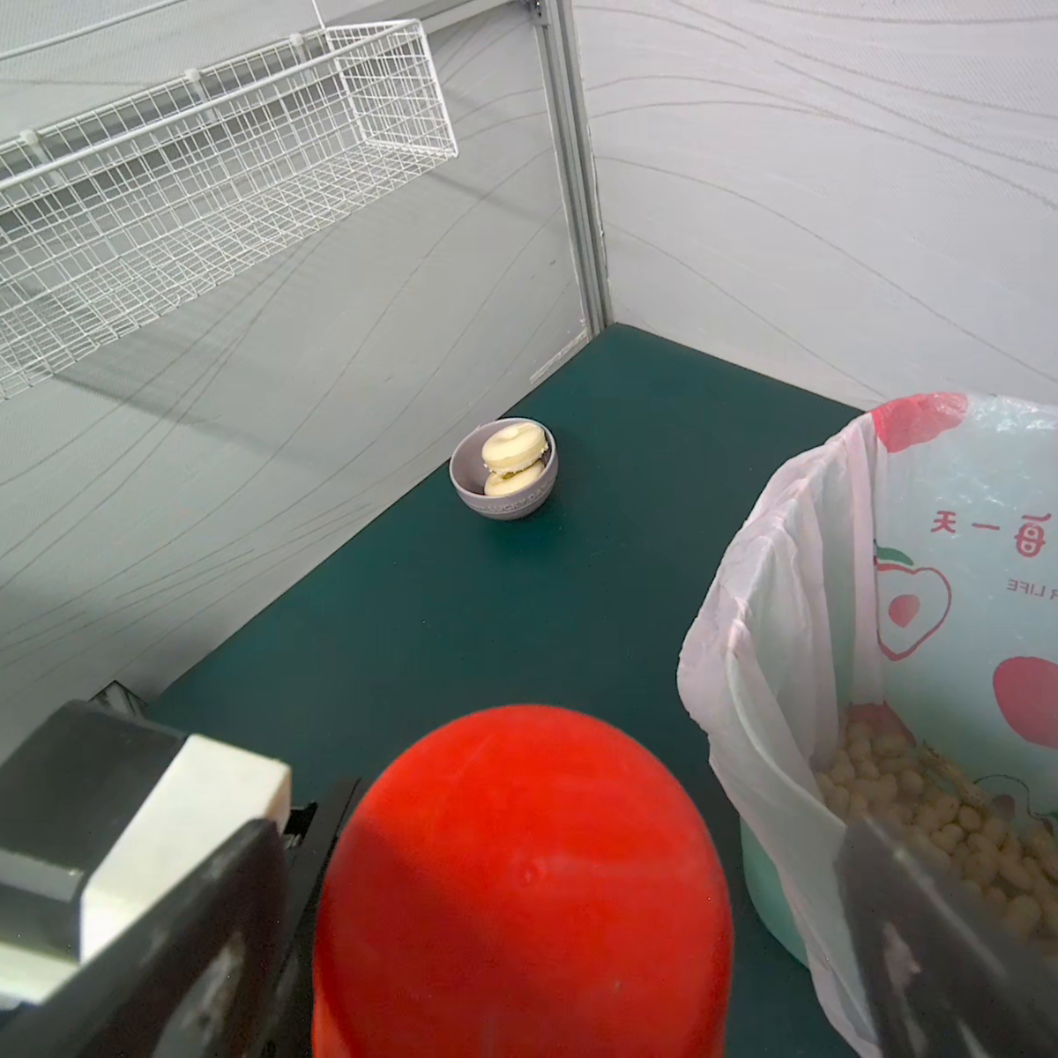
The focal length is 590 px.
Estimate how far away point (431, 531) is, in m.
0.678
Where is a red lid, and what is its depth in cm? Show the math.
Pixel: (525, 923)
Endpoints: (325, 882), (724, 882)
Apparent size = 724 − 325 = 399 px
Real size ≈ 6.2 cm
Depth = focal length × real size / apparent size = 590 × 6.2 / 399 = 9.2 cm
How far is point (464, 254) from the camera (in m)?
0.726
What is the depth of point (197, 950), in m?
0.075
